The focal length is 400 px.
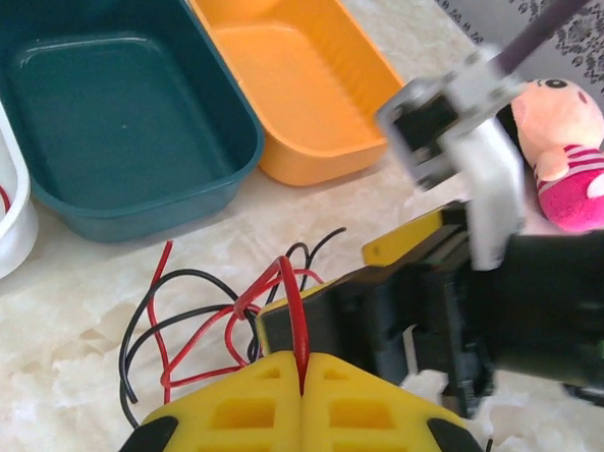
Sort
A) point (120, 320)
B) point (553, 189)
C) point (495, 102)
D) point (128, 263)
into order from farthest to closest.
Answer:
point (553, 189) → point (128, 263) → point (120, 320) → point (495, 102)

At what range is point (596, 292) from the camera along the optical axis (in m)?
0.131

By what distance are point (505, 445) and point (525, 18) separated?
61.0 cm

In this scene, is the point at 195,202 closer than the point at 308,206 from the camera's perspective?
Yes

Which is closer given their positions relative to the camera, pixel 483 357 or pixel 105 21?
pixel 483 357

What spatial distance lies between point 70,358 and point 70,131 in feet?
0.611

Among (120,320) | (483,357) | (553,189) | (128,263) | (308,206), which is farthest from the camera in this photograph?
(553,189)

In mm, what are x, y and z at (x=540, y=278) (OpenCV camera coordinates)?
(85, 19, 143)

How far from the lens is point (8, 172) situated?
11.54 inches

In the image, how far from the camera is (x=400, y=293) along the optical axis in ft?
0.462

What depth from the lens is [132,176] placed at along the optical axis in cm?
32.8

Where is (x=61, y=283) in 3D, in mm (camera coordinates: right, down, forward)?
(-168, 40, 275)

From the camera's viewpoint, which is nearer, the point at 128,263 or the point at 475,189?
the point at 475,189

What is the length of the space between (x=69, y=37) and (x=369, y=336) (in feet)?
1.306

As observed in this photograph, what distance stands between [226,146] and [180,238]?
9.4 centimetres

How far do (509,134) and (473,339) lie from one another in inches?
15.55

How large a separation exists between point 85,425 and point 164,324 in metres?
0.075

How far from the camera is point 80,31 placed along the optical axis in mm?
372

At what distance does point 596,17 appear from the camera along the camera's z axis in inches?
21.48

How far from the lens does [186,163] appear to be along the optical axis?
34.9 centimetres

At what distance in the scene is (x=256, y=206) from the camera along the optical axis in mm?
353

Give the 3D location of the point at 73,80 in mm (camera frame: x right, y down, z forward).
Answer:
(-205, -130, 356)

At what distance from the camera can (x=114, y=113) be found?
35.2 cm
